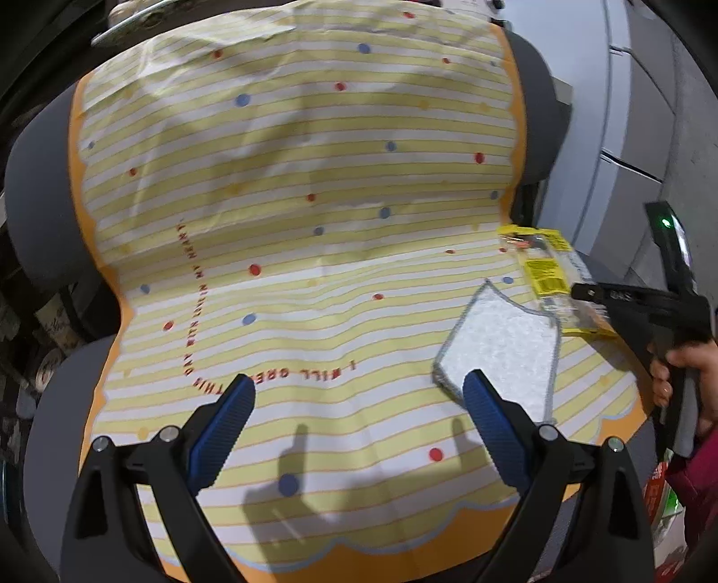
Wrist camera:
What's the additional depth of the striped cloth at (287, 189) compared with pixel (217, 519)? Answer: around 146 millimeters
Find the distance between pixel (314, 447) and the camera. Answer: around 155 millimeters
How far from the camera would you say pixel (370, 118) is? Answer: around 235 millimeters
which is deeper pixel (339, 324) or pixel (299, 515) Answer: pixel (339, 324)
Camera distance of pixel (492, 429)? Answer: around 84 millimeters
